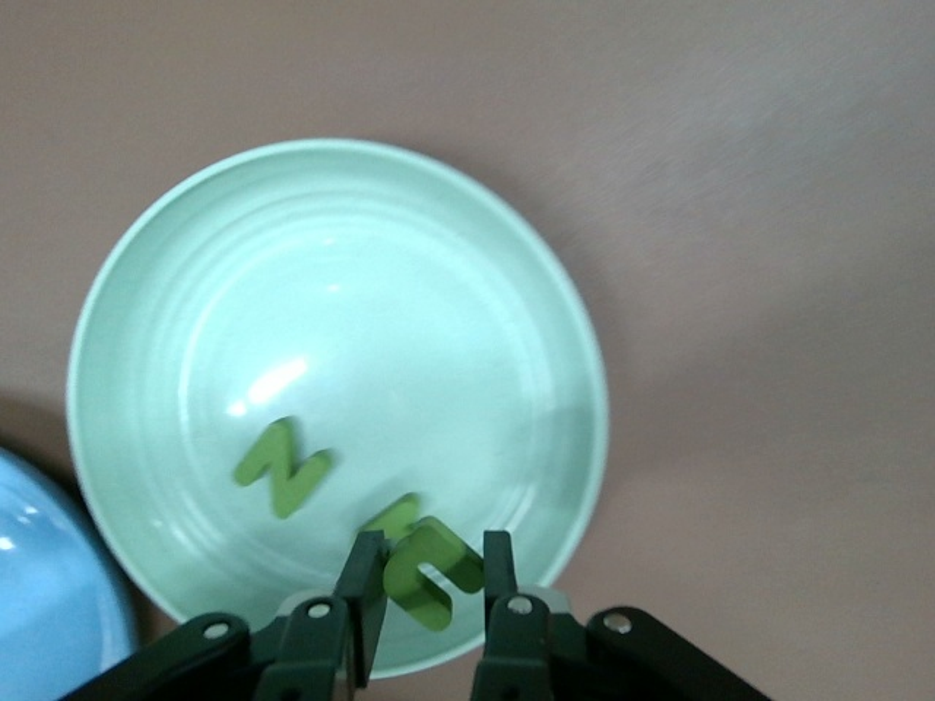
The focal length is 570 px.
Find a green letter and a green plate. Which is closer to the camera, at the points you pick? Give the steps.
Green letter: at (430, 560), depth ≈ 14.8 cm
Green plate: at (351, 320), depth ≈ 22.1 cm
Compare the depths: 14.8 < 22.1
Closer to the camera: green letter
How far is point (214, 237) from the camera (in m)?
0.214
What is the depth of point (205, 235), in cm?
21.3
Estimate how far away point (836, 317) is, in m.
0.212
